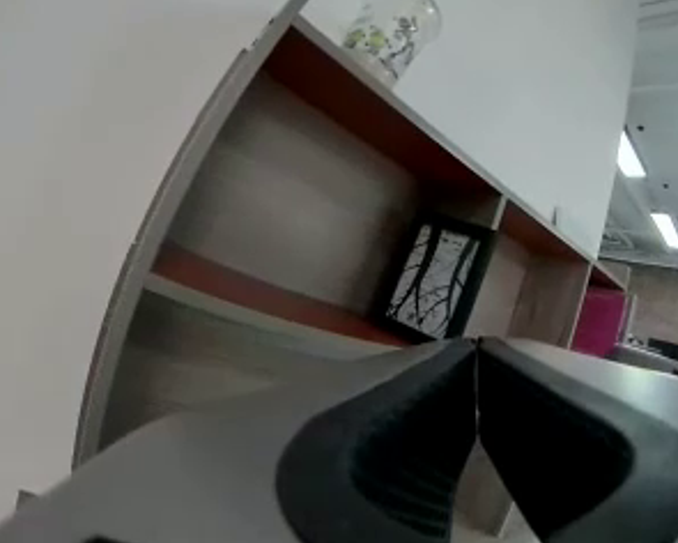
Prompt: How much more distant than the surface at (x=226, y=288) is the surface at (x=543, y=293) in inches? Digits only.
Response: 11.2

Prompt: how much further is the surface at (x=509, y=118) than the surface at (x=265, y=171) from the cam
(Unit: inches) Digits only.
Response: 5.9

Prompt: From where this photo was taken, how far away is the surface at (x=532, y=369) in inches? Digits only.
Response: 3.3

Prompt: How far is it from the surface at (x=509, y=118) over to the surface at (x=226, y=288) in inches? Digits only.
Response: 21.1

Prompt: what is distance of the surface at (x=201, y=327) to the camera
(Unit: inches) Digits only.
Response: 15.6

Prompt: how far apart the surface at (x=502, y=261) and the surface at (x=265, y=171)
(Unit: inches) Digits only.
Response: 17.3

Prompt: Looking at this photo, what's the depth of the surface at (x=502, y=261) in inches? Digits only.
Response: 23.4

